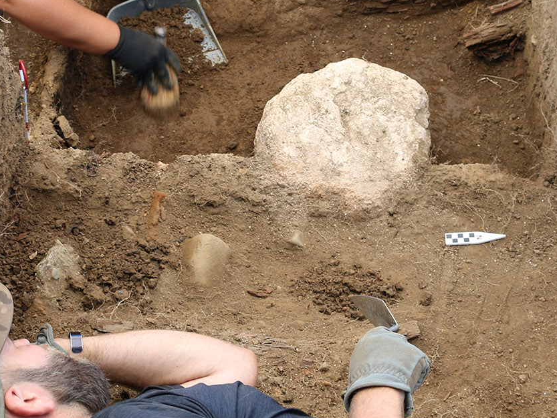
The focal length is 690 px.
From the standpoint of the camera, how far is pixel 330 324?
2628mm

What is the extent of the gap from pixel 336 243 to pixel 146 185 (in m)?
0.83

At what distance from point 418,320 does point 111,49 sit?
1898mm

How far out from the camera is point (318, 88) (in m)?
3.06

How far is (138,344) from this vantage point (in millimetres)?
2130

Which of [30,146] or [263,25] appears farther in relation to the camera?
[263,25]

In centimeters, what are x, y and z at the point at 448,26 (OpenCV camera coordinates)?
(95, -102, 383)

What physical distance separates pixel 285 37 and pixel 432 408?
2246mm

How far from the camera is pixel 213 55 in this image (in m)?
3.77

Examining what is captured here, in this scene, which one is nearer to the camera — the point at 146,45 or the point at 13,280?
the point at 13,280

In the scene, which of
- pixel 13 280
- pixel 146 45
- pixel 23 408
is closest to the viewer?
pixel 23 408

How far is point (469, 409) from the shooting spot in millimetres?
2457

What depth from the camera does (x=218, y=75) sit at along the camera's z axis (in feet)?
12.2

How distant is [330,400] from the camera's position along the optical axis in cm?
239

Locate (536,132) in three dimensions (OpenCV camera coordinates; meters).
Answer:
(1.23, -0.36, 3.27)

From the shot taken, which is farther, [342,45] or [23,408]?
[342,45]

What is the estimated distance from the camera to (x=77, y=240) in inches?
108

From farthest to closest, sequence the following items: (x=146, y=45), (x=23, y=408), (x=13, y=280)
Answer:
(x=146, y=45) → (x=13, y=280) → (x=23, y=408)

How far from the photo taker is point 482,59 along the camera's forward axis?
3.63 metres

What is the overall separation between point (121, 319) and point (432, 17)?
2.47m

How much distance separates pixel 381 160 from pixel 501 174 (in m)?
0.53

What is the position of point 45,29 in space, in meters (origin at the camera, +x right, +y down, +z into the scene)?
(-1.05, -0.81, 3.11)

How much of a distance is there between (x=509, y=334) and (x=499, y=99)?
139 cm
